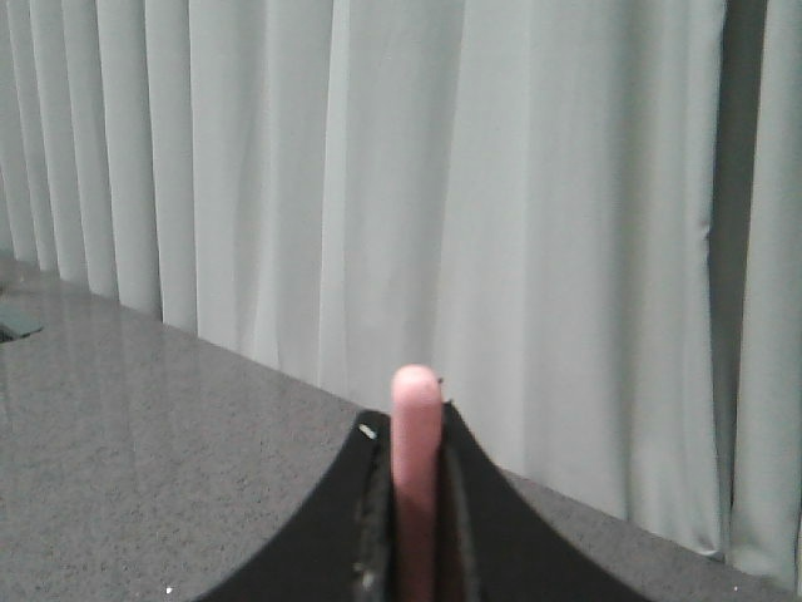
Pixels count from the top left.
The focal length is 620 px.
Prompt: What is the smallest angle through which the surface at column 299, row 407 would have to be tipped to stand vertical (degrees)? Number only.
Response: 90

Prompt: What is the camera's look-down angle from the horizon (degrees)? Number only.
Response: 18

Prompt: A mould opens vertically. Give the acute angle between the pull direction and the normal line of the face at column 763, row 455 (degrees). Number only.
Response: 88

